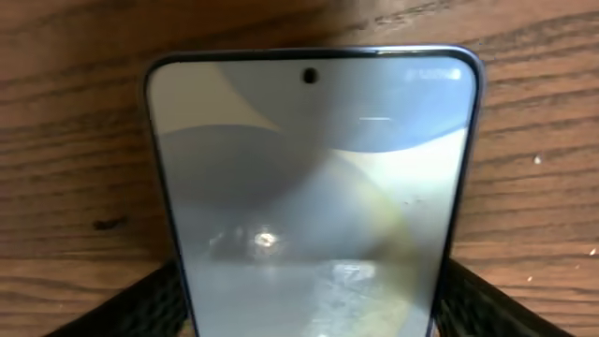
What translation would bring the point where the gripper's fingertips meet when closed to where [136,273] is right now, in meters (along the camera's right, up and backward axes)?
(-0.051, 0.000, 0.000)

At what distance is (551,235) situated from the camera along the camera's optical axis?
9.0 cm

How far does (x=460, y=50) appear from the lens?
0.068 metres

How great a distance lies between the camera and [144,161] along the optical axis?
8.1cm

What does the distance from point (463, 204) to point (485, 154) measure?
0.015m

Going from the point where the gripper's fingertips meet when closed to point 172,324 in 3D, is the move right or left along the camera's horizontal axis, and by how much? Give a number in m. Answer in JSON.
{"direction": "left", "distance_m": 0.035}

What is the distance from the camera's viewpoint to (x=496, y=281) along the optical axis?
9.7 cm

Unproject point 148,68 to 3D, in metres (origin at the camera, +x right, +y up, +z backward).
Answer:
(-0.036, 0.024, -0.071)

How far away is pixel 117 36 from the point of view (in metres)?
0.069

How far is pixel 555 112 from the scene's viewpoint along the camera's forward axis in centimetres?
7.6

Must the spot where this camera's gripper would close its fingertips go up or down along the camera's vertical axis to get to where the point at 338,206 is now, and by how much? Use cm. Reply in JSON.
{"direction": "up", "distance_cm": 2.4}

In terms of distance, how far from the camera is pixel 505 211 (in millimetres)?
87

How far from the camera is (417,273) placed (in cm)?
8.3

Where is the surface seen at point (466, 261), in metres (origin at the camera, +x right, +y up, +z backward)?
(0.052, -0.029, -0.094)

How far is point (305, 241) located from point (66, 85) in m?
0.070

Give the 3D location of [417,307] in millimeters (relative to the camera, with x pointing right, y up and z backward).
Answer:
(34, -40, -87)

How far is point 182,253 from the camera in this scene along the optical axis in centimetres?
8.2

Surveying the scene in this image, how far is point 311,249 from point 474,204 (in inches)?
1.92

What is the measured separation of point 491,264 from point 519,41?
0.065 meters

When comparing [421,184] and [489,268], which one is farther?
[489,268]

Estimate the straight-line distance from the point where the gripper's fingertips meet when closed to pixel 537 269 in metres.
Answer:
0.076

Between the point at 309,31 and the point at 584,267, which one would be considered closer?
the point at 309,31

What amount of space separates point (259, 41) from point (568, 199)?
9.5cm
